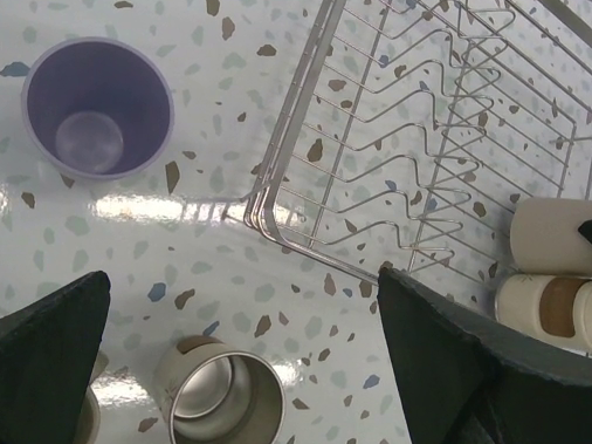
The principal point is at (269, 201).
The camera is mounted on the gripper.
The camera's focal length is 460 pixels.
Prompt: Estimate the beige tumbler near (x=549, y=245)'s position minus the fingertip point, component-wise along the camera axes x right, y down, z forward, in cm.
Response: (28.5, 1.9, 30.0)

